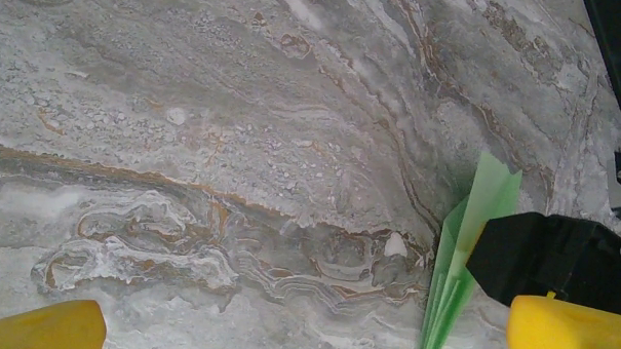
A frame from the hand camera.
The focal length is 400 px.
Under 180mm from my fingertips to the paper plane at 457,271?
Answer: No
